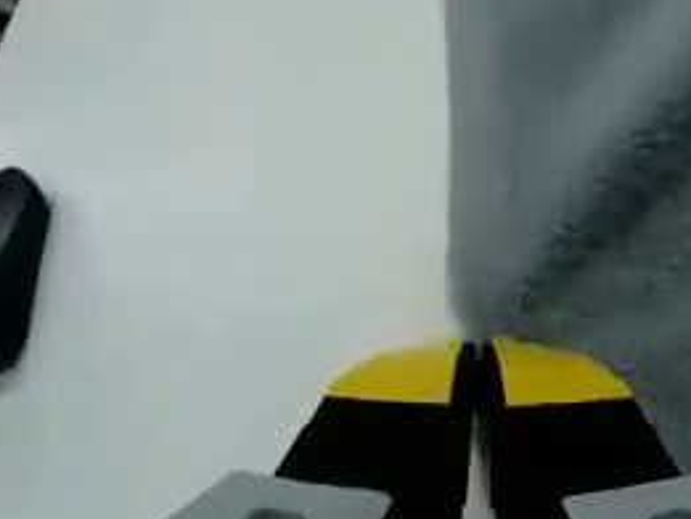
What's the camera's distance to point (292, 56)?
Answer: approximately 19.7 centimeters
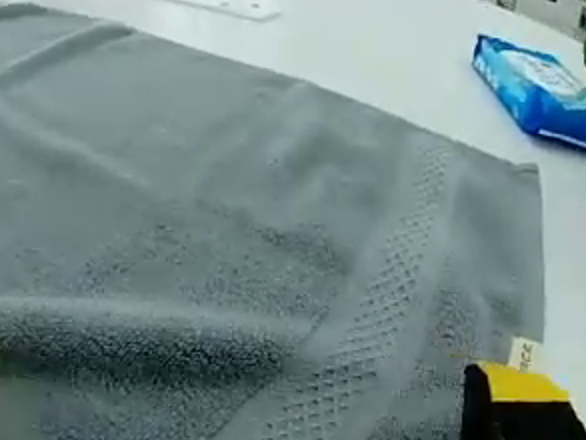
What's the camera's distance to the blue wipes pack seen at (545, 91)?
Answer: approximately 29.5 centimeters
